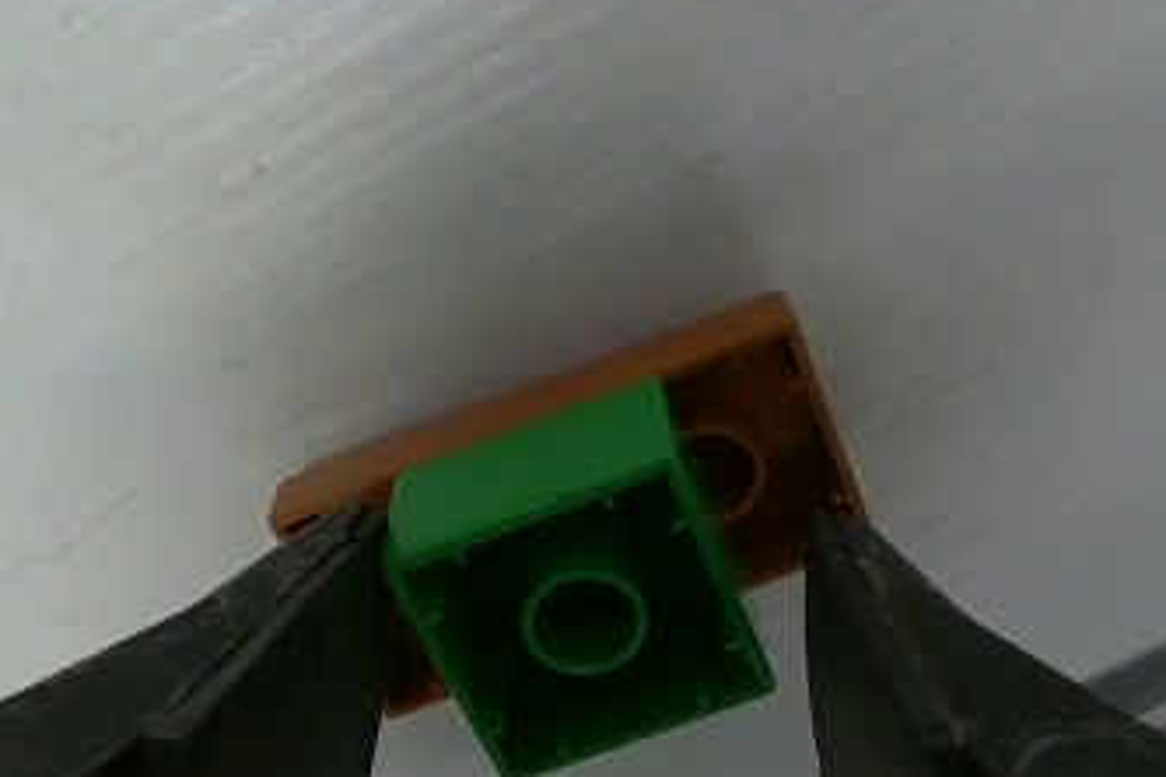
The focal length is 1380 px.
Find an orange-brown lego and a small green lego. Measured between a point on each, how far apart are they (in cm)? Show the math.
Orange-brown lego: pixel (758, 428), depth ≈ 16.0 cm
Small green lego: pixel (565, 582), depth ≈ 14.7 cm
Offset in the image plane ≈ 2.7 cm
Depth offset = 16.0 - 14.7 = 1.3 cm
Distance = √(offset in the image plane² + depth offset²) = √(2.7² + 1.3²) = 3.0 cm
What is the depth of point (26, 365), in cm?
15.9
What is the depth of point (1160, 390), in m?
0.172
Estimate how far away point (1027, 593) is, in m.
0.184
